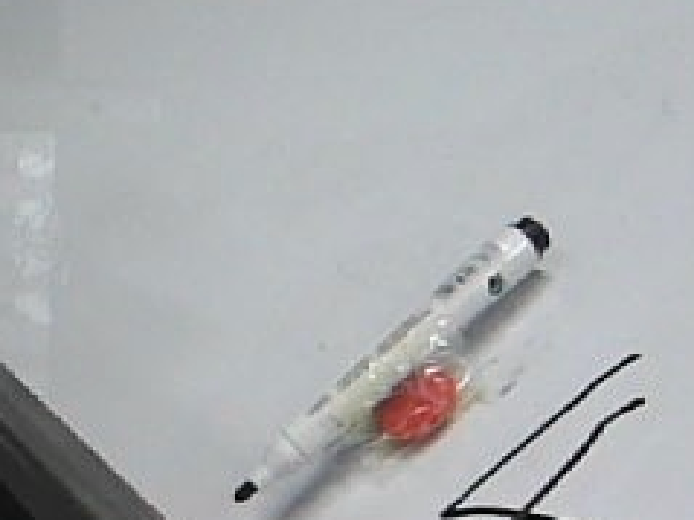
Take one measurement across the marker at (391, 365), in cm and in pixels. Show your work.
Physical span ~ 12.8 cm
Opposite edges: (252, 496), (541, 227)
Apparent span = sqrt((541 - 252)**2 + (496 - 227)**2) = 395 px
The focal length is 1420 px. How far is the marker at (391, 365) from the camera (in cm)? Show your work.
Depth = focal length * physical span / apparent span = 1420 * 12.8 / 395 = 46.0 cm
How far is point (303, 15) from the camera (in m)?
0.671
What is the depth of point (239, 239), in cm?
58.8
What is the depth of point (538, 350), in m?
0.446
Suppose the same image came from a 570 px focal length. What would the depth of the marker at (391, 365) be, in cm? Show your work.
Depth = focal length * physical span / apparent span = 570 * 12.8 / 395 = 18.5 cm
